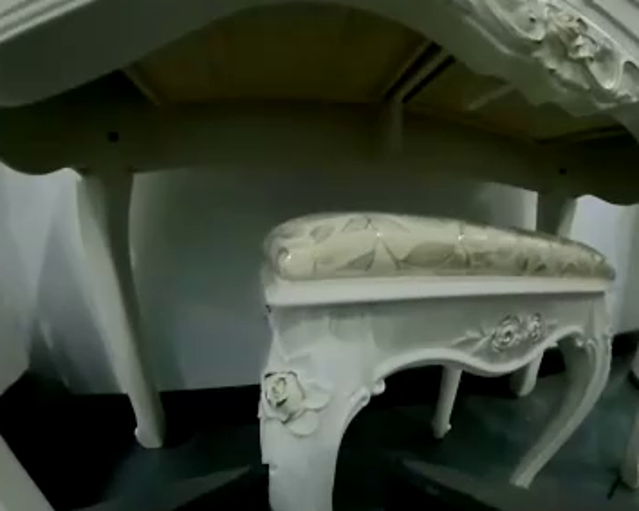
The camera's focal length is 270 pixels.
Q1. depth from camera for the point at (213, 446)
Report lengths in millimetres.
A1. about 468 mm

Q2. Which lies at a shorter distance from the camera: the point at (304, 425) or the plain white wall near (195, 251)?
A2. the point at (304, 425)

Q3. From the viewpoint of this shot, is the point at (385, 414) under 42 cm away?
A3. no

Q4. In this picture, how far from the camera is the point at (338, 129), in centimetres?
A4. about 47.5 cm

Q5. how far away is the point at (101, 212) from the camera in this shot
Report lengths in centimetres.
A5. about 39.1 cm

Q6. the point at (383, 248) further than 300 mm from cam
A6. no

